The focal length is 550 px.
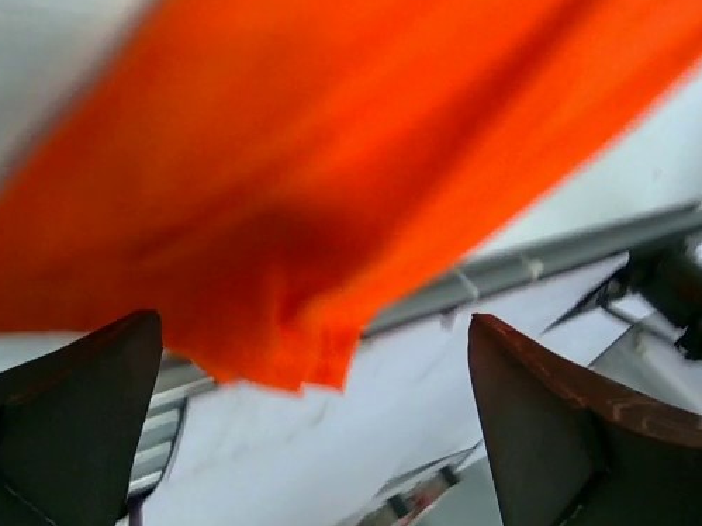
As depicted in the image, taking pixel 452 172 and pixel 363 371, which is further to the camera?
pixel 363 371

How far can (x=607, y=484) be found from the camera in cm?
7.4

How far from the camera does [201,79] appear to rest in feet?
0.408

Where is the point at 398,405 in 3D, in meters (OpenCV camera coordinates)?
(0.037, 0.112, 0.436)

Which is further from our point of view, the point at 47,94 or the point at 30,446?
the point at 47,94

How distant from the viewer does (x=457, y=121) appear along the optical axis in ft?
0.630

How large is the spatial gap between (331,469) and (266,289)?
32.3 cm

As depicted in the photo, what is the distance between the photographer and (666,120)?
0.311 meters

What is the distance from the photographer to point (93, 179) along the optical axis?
0.127 m

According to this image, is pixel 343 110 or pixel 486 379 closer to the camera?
pixel 486 379

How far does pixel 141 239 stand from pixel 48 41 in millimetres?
60

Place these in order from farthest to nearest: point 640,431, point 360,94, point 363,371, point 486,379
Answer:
point 363,371 > point 360,94 > point 486,379 > point 640,431

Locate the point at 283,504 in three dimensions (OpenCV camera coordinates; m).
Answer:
(-0.058, 0.208, 0.473)

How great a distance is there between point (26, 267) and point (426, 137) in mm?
127

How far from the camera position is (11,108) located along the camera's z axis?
0.105 m

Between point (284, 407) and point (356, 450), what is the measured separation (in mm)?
197

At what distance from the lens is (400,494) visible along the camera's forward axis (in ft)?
2.749

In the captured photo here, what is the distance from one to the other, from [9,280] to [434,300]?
220mm

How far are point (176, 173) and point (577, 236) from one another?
307 mm

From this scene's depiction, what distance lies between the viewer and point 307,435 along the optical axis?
36.2 cm

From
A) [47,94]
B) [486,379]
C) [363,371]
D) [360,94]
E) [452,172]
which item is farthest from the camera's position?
[363,371]

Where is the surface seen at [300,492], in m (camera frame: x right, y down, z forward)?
(-0.044, 0.199, 0.475)

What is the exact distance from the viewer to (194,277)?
0.174 metres
